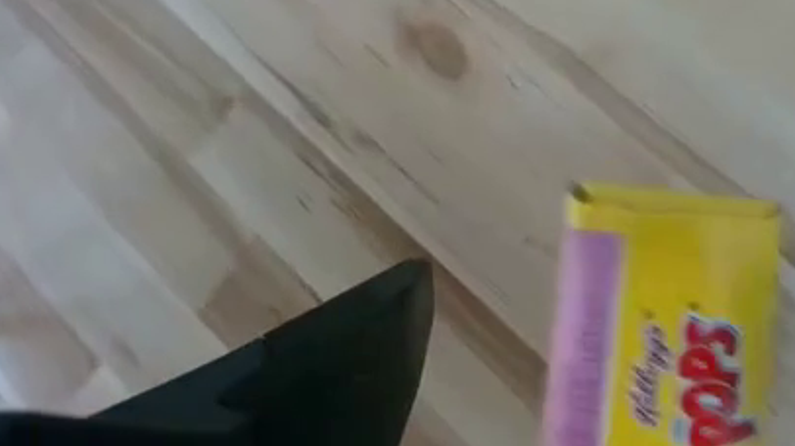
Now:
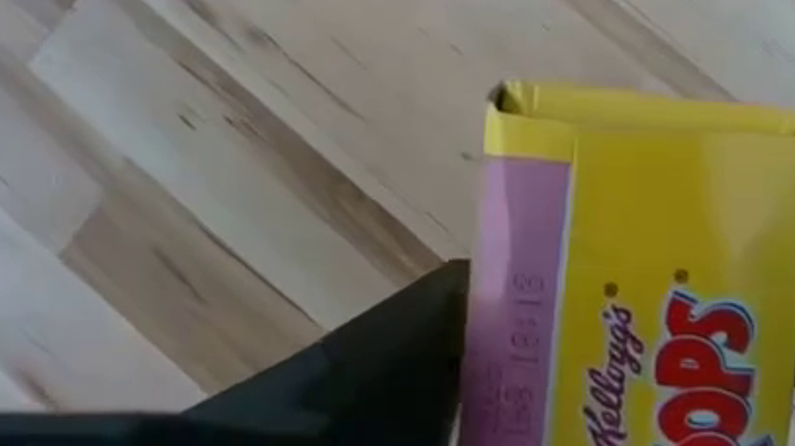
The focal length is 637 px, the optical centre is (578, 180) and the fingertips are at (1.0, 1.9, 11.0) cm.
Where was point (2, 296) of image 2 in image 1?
[151, 346]
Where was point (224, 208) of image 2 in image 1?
[327, 274]
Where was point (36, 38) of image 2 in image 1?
[196, 139]
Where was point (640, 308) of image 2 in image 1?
[667, 327]
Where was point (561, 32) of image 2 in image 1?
[603, 138]
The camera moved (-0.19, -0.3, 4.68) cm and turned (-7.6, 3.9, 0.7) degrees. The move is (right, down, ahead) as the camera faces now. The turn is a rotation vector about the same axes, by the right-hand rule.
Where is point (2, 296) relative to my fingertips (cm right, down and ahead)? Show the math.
Same point in image 1: (151, 346)
Lens distortion: small
Corrected for the turn = (151, 346) rotated by (7.6, -3.9, -0.7) degrees = (99, 270)
Shift in x = 99 - 2 = 97 px
Pixels from centre = 99 - 578 = -479 px
Depth = (focal length * move right - pixels from centre * move ahead) / shift = (637 * (-0.19) - (-479) * 4.68) / 97 = (-121.03 - (-2241.72)) / 97 = 2120.69 / 97 = 21.9 cm
Right of the camera: about -20.1 cm
Down from the camera: about 4.0 cm
Offset = (right, down, depth) - fingertips = (-20.1, 4.0, 21.9) - (1.0, 1.9, 11.0) = (-21.1, 2.1, 10.9) cm
Between the fingers? no
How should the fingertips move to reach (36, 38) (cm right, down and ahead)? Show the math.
Same point in image 1: (196, 139)
Lens distortion: small
Corrected for the turn = (196, 139) rotated by (7.6, -3.9, -0.7) degrees = (126, 54)
Shift in x = 126 - 36 = 90 px
Pixels from centre = 126 - 578 = -452 px
Depth = (focal length * move right - pixels from centre * move ahead) / shift = (637 * (-0.19) - (-452) * 4.68) / 90 = (-121.03 - (-2115.36)) / 90 = 1994.33 / 90 = 22.2 cm
Right of the camera: about -19.2 cm
Down from the camera: about -5.1 cm
Offset = (right, down, depth) - fingertips = (-19.2, -5.1, 22.2) - (1.0, 1.9, 11.0) = (-20.2, -7.0, 11.2) cm
Between the fingers? no
